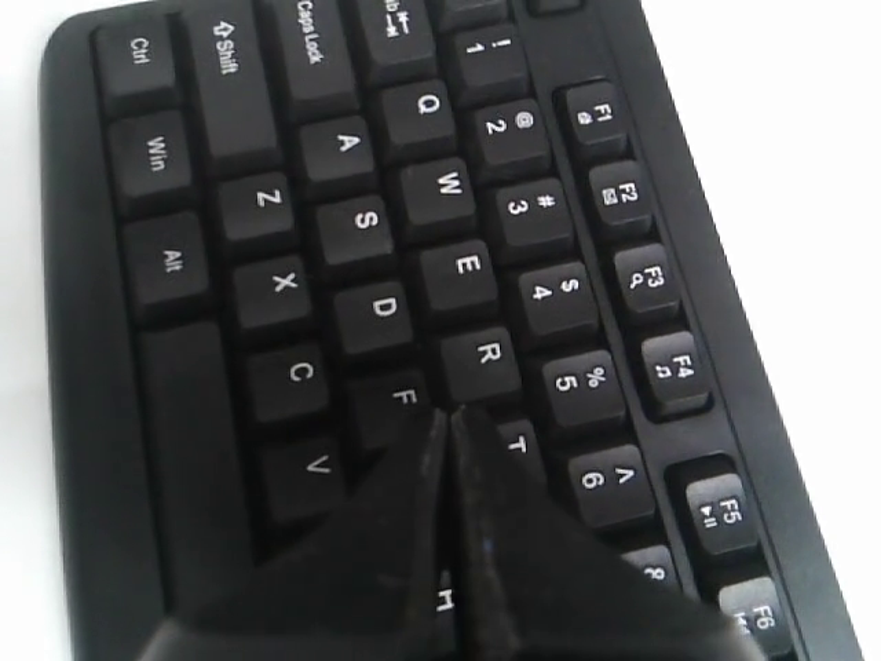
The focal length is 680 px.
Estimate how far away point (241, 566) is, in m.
0.126
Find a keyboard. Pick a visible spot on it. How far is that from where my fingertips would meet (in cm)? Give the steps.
Where the fingertips would meet: pixel (448, 493), depth ≈ 12.0 cm
Keyboard: pixel (179, 400), depth ≈ 13.3 cm
Forward = object depth - fingertip depth = 13.3 - 12.0 = 1.3 cm
Right of the fingertips ≈ -5.2 cm
Down from the fingertips ≈ -1.5 cm
Distance = √(forward² + right² + down²) = √(1.3² + (-5.2)² + (-1.5)²) = 5.6 cm
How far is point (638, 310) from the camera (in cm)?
13.7
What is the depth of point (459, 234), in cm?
14.3
